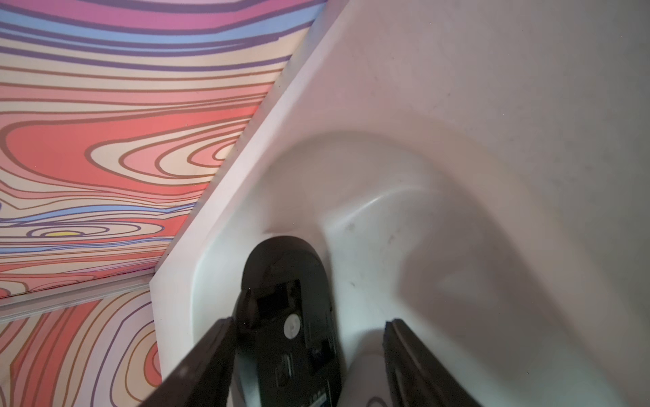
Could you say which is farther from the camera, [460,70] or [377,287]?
[377,287]

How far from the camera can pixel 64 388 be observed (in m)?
0.45

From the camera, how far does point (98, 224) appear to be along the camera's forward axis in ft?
1.03

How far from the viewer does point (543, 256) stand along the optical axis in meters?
0.08

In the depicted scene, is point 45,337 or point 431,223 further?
point 45,337

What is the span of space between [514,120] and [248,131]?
0.21 m

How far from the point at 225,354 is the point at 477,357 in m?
0.10

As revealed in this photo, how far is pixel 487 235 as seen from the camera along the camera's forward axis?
90 millimetres

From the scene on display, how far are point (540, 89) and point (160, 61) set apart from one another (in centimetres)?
21.5

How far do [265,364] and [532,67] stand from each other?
15.2cm

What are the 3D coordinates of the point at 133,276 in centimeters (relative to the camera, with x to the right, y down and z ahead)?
(-43.1, 16.2, 54.2)

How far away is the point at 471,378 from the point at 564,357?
33mm

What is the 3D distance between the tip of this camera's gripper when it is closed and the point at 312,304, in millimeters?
34

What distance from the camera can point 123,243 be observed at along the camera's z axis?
38.9 centimetres

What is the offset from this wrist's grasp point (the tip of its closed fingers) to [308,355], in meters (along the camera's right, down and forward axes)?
(-0.004, 0.025, 0.026)

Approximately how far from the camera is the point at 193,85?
0.18 metres

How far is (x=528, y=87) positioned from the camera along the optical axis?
0.263ft

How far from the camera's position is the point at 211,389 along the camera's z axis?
80 millimetres

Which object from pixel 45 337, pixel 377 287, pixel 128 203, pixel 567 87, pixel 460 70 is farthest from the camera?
pixel 45 337

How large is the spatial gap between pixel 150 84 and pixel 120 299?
59.6 cm

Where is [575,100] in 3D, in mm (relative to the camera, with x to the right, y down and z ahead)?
(84, -31, 73)

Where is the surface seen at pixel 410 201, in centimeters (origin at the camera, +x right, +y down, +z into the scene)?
(4.7, -0.1, 11.1)

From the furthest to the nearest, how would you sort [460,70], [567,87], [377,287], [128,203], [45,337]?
[45,337]
[128,203]
[377,287]
[460,70]
[567,87]

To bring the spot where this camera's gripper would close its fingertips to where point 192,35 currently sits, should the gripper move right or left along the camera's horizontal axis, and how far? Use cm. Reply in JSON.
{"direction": "left", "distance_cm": 8.4}

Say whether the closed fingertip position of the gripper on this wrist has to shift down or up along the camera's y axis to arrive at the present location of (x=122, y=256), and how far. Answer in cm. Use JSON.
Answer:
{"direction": "down", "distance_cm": 4.3}

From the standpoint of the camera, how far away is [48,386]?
0.43 metres

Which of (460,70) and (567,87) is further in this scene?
(460,70)
